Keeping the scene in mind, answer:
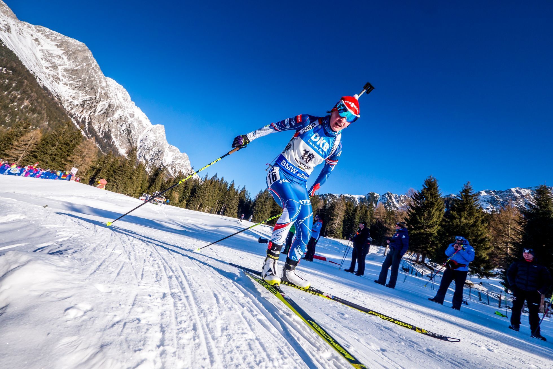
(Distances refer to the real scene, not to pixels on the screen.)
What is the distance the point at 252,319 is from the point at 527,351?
11.0 feet

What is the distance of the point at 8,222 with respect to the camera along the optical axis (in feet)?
8.80

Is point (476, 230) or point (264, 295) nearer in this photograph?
point (264, 295)

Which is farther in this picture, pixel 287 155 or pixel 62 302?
pixel 287 155

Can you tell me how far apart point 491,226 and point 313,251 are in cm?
3088

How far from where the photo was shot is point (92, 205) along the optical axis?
11594mm

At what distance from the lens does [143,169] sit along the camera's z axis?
191ft

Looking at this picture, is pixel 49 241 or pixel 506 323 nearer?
pixel 49 241

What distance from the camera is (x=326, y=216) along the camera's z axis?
63.5 meters

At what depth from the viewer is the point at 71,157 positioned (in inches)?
1651

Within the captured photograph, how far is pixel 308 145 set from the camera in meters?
3.21

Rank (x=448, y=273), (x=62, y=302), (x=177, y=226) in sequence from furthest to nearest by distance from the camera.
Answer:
(x=177, y=226) → (x=448, y=273) → (x=62, y=302)

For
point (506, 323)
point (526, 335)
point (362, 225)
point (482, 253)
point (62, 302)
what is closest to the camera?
point (62, 302)

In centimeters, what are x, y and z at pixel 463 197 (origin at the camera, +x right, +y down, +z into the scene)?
(1786, 120, 2136)

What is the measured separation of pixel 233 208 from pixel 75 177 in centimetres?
4271

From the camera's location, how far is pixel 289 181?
125 inches

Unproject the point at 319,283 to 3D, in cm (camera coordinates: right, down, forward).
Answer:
(73, 168, 380)

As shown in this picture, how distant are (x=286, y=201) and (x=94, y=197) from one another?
17927mm

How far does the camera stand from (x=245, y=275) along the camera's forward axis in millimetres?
2873

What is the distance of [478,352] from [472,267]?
22271 millimetres

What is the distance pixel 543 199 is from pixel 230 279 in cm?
2082

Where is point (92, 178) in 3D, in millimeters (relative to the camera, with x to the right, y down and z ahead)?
(-43350, -1495, 52562)

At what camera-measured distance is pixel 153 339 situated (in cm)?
105
